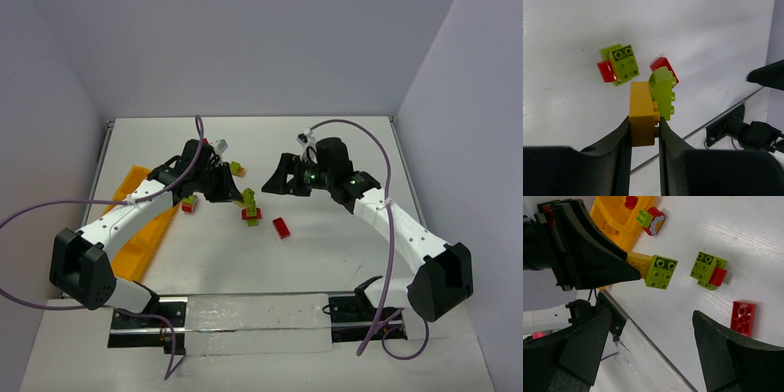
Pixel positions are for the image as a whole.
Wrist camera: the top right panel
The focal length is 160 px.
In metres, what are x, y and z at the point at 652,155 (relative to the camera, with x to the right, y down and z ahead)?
(-0.002, 0.141, 0.395)

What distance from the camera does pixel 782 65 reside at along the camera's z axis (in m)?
0.16

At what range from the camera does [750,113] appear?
0.62 metres

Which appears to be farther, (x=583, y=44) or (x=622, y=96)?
(x=622, y=96)

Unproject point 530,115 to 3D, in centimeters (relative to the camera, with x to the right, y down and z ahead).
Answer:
(-18.0, 2.5, 23.2)

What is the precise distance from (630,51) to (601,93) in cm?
9.9

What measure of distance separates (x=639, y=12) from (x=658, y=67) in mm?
99

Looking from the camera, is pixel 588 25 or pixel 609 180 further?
pixel 588 25

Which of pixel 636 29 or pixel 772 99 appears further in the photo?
pixel 772 99

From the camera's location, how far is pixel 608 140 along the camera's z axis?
0.09 metres

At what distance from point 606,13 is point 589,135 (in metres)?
0.21

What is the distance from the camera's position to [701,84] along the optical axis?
419 millimetres

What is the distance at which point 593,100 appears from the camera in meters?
0.28

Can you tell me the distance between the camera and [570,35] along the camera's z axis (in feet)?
0.75

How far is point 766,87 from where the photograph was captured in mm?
630

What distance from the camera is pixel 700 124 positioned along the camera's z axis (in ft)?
1.53

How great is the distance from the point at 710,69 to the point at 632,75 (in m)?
0.26
